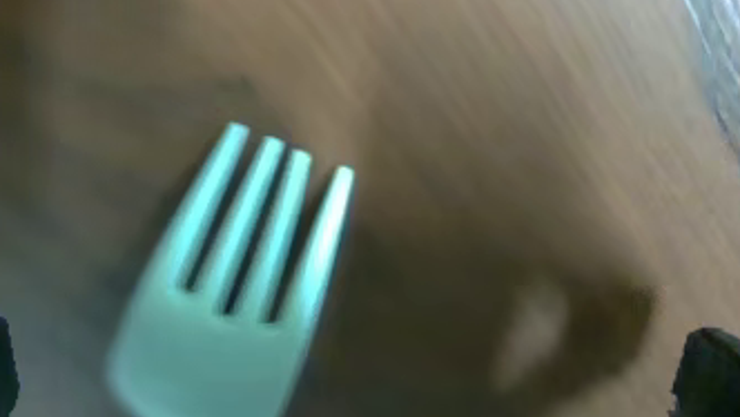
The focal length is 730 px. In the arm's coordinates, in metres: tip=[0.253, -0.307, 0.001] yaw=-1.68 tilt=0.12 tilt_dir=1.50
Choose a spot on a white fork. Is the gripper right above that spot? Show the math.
White fork: pixel (203, 362)
Spot straight below the gripper: (348, 313)
Gap right in the image ≈ -0.019 m
Gap up in the image ≈ -0.003 m
Image right, in the arm's axes = (cos(yaw), sin(yaw)) = (cos(-1.68), sin(-1.68)) = (-0.109, -0.994)
Image up, in the arm's axes = (-sin(yaw), cos(yaw)) = (0.994, -0.109)
Move = gap right × image right + gap up × image up = -0.019 × (-0.109, -0.994) + (-0.003) × (0.994, -0.109) = (-0.001, 0.019) m
Goal = tip + move = (0.253, -0.307) + (-0.001, 0.019) = (0.252, -0.288) m
Distance to move = √((-0.001)² + 0.019²) = 0.019 m
Lined up (within 0.02 m)? 0.019 < 0.02, so yes
